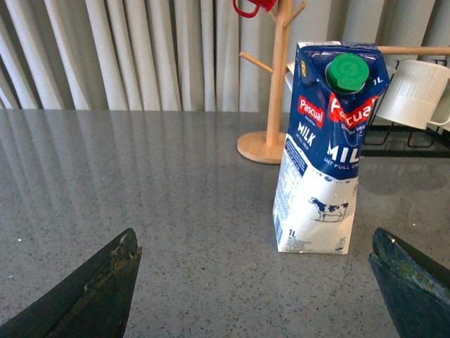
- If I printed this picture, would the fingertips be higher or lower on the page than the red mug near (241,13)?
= Lower
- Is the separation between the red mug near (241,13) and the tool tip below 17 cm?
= No
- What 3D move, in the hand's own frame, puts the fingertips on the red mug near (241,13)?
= Right: 1.7 cm; up: 6.7 cm; forward: 41.2 cm
